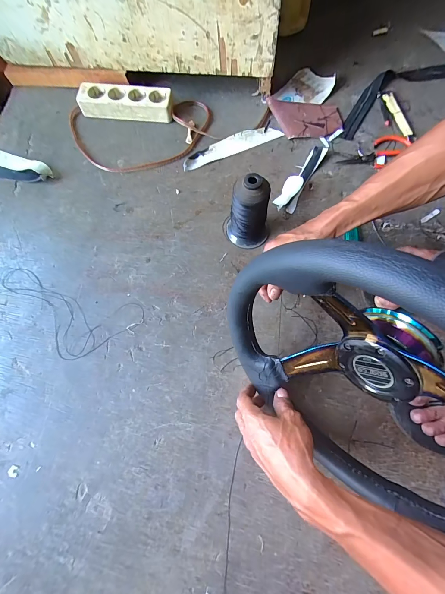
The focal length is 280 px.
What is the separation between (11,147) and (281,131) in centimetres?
57.7

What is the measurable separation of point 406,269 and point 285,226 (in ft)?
1.262

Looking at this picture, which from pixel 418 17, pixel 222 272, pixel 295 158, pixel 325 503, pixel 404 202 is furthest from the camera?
pixel 418 17

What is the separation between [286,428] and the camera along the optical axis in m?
0.322

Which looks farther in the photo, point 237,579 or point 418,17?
point 418,17

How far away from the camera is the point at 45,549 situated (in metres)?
0.389

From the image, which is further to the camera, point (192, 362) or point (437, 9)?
point (437, 9)

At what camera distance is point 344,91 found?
24.72 inches

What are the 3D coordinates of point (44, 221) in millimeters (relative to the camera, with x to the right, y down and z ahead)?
(-350, -148, 547)

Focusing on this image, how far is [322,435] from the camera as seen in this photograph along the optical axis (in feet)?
1.321

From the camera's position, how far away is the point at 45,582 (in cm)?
37.7

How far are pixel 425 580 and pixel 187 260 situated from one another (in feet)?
1.550

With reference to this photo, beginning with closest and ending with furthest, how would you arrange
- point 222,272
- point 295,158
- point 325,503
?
point 325,503, point 222,272, point 295,158

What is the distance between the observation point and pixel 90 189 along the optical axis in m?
0.561

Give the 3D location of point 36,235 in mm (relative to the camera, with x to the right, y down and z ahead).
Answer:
(-361, -120, 538)

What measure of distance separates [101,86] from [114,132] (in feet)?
0.324

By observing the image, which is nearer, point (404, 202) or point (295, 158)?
point (404, 202)

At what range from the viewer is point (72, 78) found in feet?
2.006

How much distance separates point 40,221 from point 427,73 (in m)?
0.924

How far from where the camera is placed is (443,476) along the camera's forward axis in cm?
40.9

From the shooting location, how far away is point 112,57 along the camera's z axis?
0.573 meters

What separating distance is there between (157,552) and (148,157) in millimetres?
682

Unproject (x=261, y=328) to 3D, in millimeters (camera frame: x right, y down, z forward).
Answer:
(68, 54, 476)
